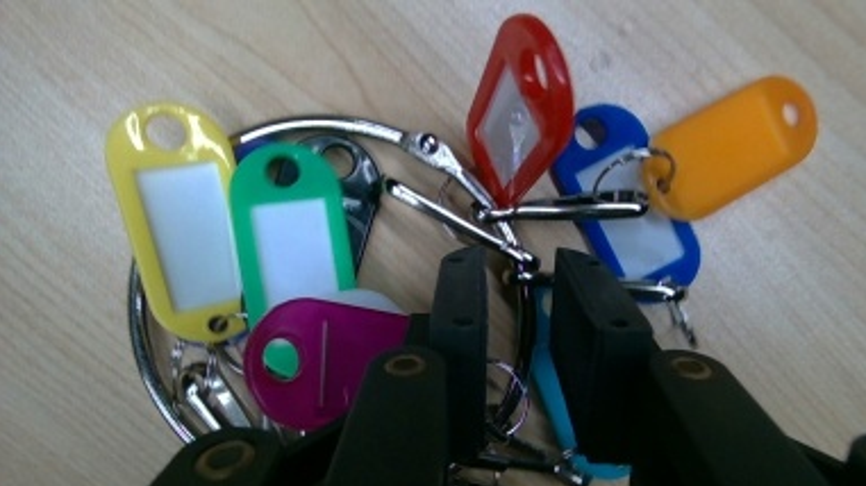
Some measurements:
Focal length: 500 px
Would shifting the green tag at (x=292, y=232) to the left, in the camera's view, reduce its clearance from the red tag at (x=521, y=107)? no
Suppose the camera were aimed squarely at the yellow tag at (x=178, y=223). Which way, right or left, should it pan to center the red tag at (x=521, y=107)? right
Someone sees this photo reflected in a mirror. Which half, left or right, should they look at to find the blue tag at (x=635, y=241)? left
If a flashlight at the yellow tag at (x=178, y=223) were aimed straight at the blue tag at (x=635, y=241), which way across the photo would its beam point, left or right? right
Using screen coordinates where y increases downward, is the dy needed to move a cursor from the magenta tag at (x=321, y=359) to the orange tag at (x=730, y=141) positive or negative? negative
Suppose the magenta tag at (x=321, y=359) is pushed on its right side, camera view. Does it slide toward the orange tag at (x=730, y=141)? no
